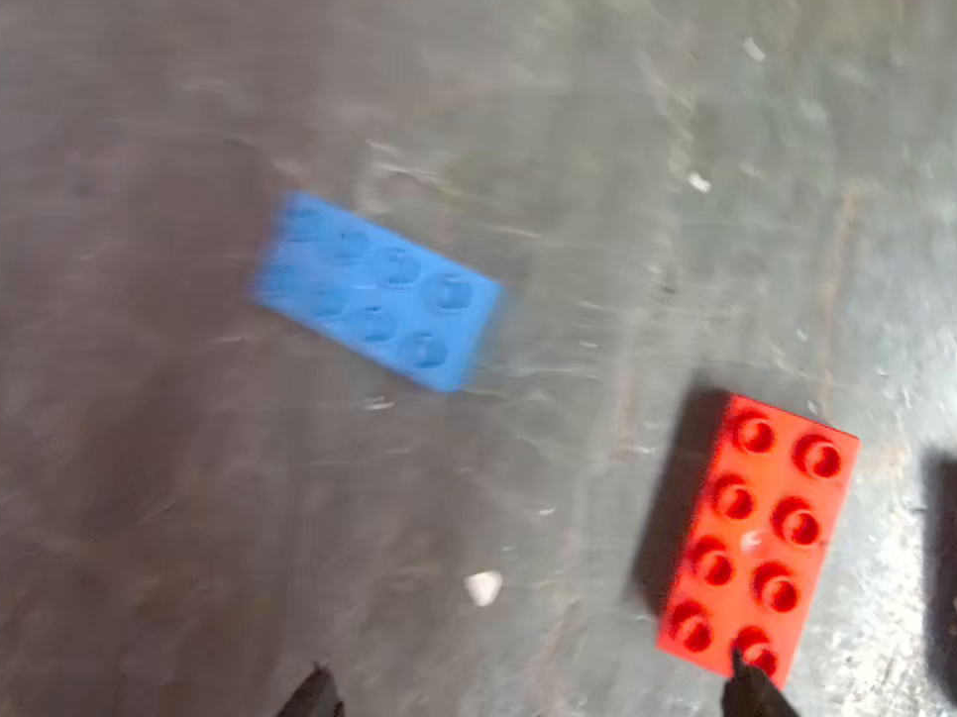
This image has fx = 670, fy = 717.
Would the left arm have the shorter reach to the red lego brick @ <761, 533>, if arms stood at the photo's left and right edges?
no
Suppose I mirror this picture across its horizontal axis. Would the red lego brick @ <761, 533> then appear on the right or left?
right
